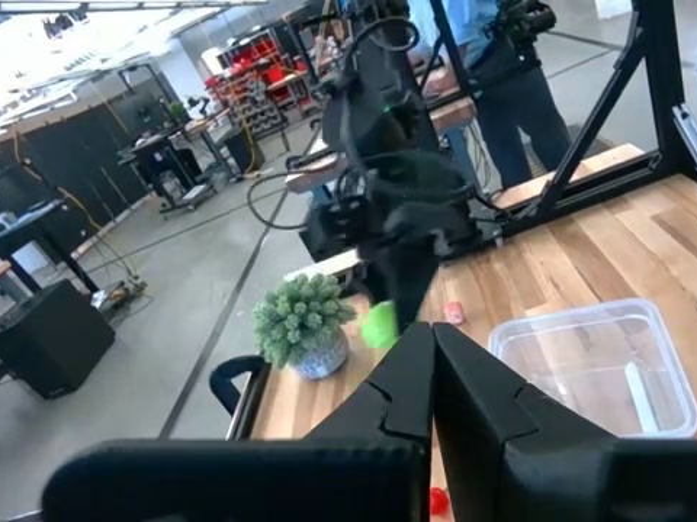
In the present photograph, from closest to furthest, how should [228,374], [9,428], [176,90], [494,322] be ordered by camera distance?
[494,322] → [228,374] → [9,428] → [176,90]

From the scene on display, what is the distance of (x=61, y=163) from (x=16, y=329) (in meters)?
2.25

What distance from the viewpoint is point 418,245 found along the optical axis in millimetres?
452

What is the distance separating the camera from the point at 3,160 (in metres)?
3.50

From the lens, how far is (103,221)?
466.0cm

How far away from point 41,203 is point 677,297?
404.1 cm

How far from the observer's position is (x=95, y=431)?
2361mm

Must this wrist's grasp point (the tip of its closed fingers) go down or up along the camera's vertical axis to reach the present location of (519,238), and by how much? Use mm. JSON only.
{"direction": "up", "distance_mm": 56}

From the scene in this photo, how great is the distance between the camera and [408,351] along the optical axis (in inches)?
3.44

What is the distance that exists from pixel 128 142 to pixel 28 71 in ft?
3.09

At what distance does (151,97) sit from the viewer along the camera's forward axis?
5049mm

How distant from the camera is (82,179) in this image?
457.6 centimetres

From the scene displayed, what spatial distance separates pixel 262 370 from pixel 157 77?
5.01 meters

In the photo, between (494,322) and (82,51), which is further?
(82,51)

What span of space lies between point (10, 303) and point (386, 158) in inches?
151.39

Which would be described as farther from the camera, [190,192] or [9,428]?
[190,192]

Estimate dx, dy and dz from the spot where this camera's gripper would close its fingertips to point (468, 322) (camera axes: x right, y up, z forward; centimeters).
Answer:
(14.3, -6.5, 52.2)

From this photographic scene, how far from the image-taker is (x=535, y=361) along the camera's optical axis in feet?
1.71

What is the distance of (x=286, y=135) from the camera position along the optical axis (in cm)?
523.0

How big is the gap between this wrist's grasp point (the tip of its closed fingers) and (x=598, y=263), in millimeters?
595

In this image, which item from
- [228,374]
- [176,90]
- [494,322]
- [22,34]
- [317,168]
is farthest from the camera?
[176,90]

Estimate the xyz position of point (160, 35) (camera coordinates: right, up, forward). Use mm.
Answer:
(-1862, 2255, 4892)

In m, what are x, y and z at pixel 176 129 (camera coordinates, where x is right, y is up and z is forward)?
(-1.690, 1.302, 4.851)

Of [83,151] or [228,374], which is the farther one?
[83,151]

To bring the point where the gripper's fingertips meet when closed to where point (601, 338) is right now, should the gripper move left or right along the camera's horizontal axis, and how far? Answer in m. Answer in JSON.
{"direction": "right", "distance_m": 0.263}

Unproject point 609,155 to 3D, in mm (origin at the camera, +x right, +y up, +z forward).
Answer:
(472, 191, 807)

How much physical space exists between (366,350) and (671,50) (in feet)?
1.96
